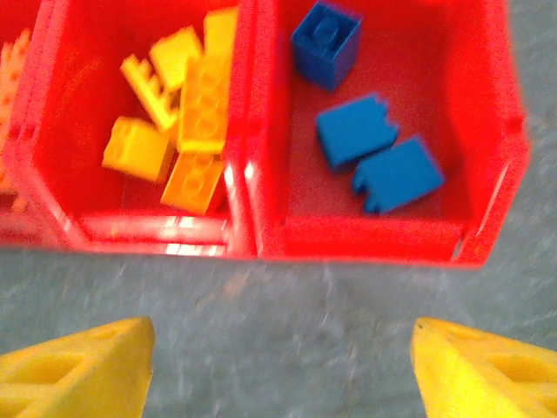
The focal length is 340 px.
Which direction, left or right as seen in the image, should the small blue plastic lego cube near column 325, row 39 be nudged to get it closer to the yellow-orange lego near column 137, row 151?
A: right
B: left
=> B
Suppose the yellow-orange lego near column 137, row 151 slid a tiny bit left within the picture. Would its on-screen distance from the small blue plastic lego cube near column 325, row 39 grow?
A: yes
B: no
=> A
